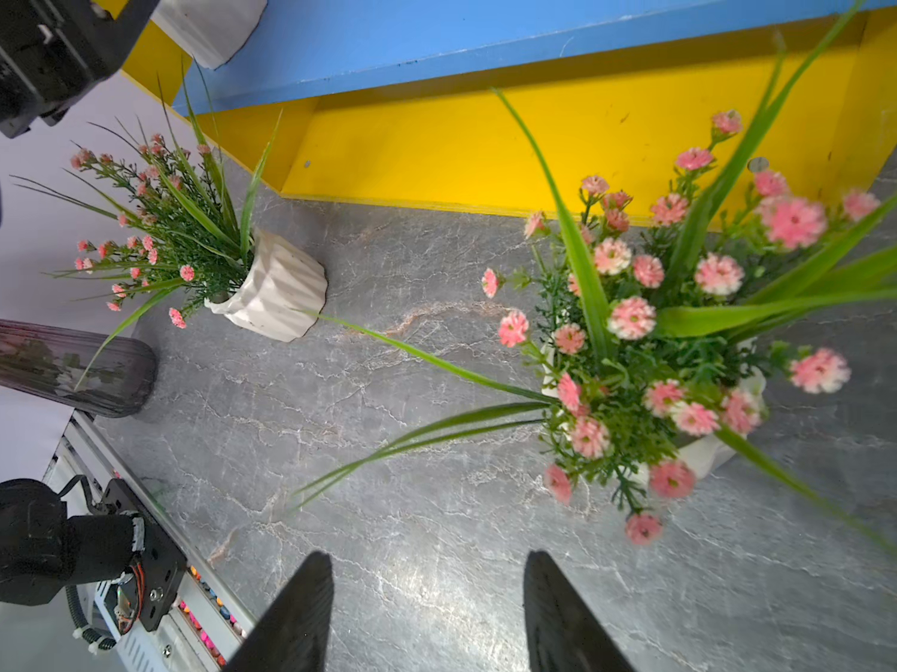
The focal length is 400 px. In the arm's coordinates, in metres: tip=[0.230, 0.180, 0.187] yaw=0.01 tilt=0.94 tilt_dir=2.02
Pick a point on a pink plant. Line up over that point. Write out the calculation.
Pink plant: pixel (821, 372)
Where the gripper would land: (576, 538)
Error right in the image ≈ 0.090 m
Error up in the image ≈ 0.045 m
Image right, in the arm's axes = (cos(yaw), sin(yaw)) = (cos(0.01), sin(0.01)) = (1.000, 0.010)
Image up, in the arm's axes = (-sin(yaw), cos(yaw)) = (-0.010, 1.000)
Move = error right · image right + error up · image up = 0.090 · (1.000, 0.010) + 0.045 · (-0.010, 1.000) = (0.090, 0.046) m
Target = tip + move = (0.230, 0.180) + (0.090, 0.046) = (0.320, 0.226) m
Distance to move = √(0.090² + 0.046²) = 0.101 m
Lined up already (within 0.02 m)? 0.101 ≥ 0.02, so no
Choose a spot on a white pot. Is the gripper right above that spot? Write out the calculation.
White pot: pixel (283, 287)
Where the gripper would land: (576, 538)
Error right in the image ≈ -0.222 m
Error up in the image ≈ 0.190 m
Image right, in the arm's axes = (cos(yaw), sin(yaw)) = (cos(0.01), sin(0.01)) = (1.000, 0.010)
Image up, in the arm's axes = (-sin(yaw), cos(yaw)) = (-0.010, 1.000)
Move = error right · image right + error up · image up = -0.222 · (1.000, 0.010) + 0.190 · (-0.010, 1.000) = (-0.224, 0.188) m
Target = tip + move = (0.230, 0.180) + (-0.224, 0.188) = (0.006, 0.368) m
Distance to move = √((-0.224)² + 0.188²) = 0.292 m
Lined up (within 0.02 m)? 0.292 ≥ 0.02, so no
